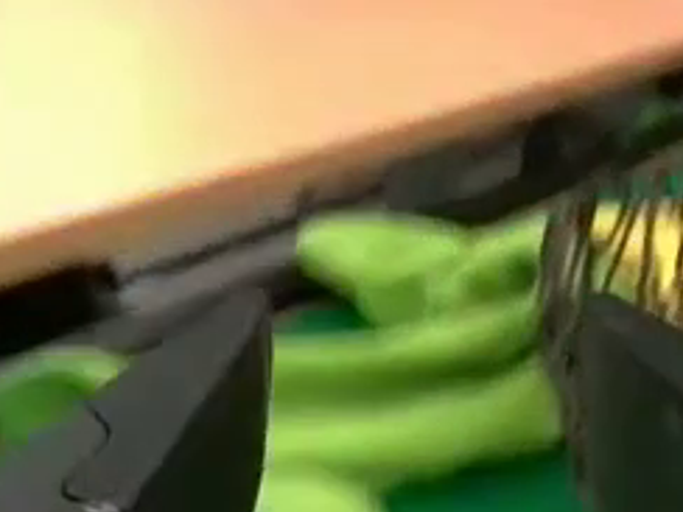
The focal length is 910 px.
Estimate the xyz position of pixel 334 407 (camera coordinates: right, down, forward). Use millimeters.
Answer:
(-3, 61, 380)

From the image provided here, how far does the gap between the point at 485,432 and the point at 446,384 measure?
0.03 m

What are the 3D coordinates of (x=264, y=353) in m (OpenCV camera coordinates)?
(-0.008, 0.009, 0.091)

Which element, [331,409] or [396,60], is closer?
[331,409]

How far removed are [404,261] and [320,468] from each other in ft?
0.41

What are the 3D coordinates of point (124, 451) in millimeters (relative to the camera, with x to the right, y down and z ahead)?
(-16, 14, 67)

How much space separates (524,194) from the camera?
588 millimetres

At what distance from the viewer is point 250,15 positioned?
0.89m

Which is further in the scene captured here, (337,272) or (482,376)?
(337,272)

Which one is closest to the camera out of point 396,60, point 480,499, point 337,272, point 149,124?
point 480,499

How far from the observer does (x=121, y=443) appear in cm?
6.8

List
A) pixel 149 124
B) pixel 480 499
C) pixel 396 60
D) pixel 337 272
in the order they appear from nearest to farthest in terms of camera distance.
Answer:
pixel 480 499, pixel 337 272, pixel 149 124, pixel 396 60

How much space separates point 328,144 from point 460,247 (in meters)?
0.20

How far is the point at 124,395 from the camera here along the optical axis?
3.01 inches

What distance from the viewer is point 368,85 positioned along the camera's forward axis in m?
0.72

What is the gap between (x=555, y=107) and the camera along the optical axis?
0.80m

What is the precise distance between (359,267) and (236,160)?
155 mm

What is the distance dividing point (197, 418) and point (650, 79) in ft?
3.13

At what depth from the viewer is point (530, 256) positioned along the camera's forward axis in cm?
41.1

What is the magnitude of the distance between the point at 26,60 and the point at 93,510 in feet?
2.34

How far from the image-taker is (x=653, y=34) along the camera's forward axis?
983mm

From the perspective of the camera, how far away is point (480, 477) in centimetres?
36.9

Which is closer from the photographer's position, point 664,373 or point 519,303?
point 664,373
